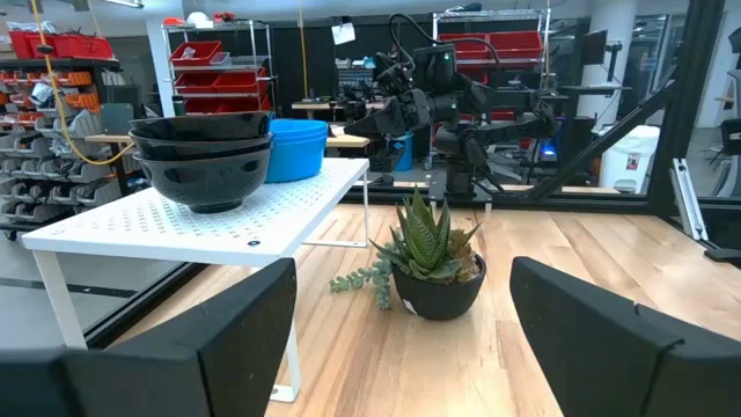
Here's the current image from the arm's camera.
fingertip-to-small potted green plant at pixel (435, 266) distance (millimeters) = 276
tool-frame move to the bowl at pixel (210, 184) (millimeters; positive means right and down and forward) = (-145, 28, 198)
